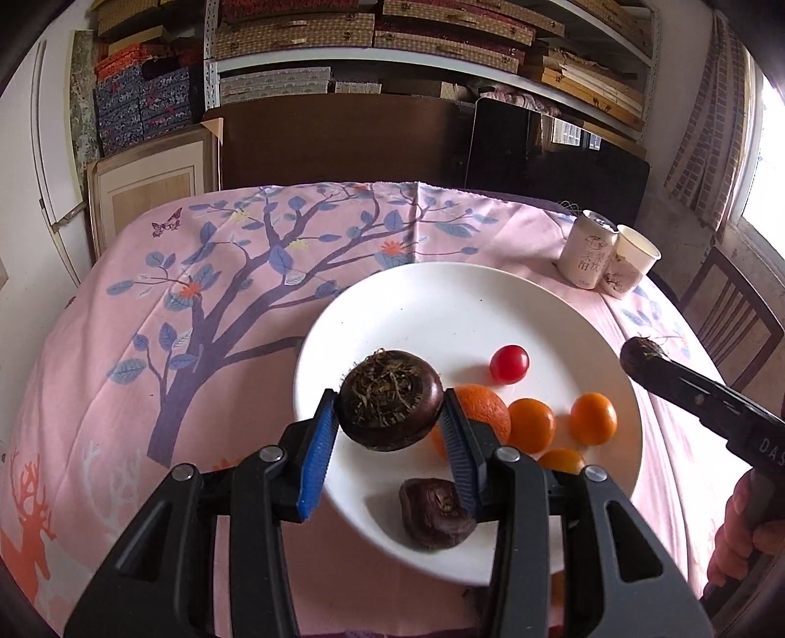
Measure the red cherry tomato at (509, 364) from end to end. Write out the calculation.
Physical span ≈ 2.9 cm
Endpoints: (509, 344), (509, 385)
Span in the image = 385 − 344 = 41 px
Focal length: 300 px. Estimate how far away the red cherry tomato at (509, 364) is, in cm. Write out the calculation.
Distance = focal length × physical span ÷ span in the image = 300 × 2.9 ÷ 41 = 21.2 cm
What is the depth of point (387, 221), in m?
0.374
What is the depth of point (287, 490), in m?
0.067
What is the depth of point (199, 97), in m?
0.691
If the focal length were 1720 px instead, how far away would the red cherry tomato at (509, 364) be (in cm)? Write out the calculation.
Distance = focal length × physical span ÷ span in the image = 1720 × 2.9 ÷ 41 = 121.7 cm
